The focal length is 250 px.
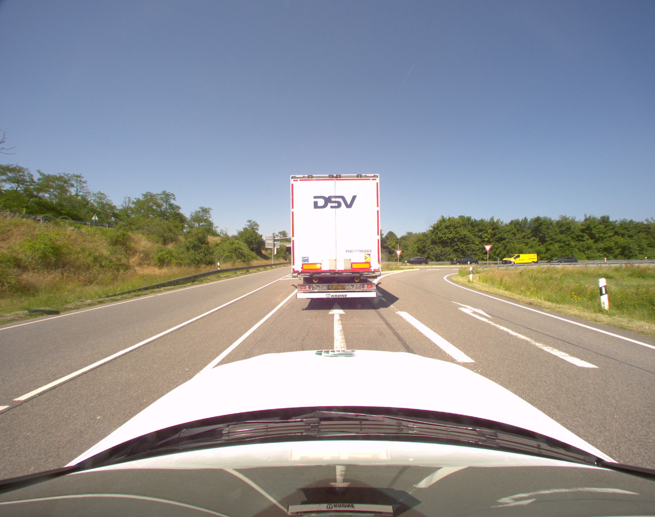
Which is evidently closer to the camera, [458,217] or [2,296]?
[2,296]

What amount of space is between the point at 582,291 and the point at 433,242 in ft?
152

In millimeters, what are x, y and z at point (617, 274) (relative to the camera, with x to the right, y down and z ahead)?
(36125, 2190, 31009)

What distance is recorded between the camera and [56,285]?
1177 cm

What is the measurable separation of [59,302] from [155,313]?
3.79 meters

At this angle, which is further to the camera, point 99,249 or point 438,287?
point 99,249

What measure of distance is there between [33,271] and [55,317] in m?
9.19

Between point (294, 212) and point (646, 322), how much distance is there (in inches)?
390

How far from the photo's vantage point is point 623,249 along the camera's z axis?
161ft

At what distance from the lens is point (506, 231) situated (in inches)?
2101

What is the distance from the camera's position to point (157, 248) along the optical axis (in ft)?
74.0

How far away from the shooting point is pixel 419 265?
38.4 metres

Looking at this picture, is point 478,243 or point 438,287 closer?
point 438,287

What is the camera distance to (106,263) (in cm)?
1528

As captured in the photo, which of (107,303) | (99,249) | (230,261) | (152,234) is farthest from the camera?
(230,261)

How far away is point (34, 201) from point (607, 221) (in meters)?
95.5

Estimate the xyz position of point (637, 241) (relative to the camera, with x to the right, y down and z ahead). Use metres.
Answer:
(62.15, -3.09, 49.84)

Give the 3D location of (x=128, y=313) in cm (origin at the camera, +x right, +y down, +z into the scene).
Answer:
(-598, 164, 719)

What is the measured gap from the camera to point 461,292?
1094 cm

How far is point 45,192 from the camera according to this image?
26.5 m

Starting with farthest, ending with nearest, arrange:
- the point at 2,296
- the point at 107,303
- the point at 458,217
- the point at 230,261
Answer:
1. the point at 458,217
2. the point at 230,261
3. the point at 2,296
4. the point at 107,303

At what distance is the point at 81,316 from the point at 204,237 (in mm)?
30275

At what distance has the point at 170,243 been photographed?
2761cm
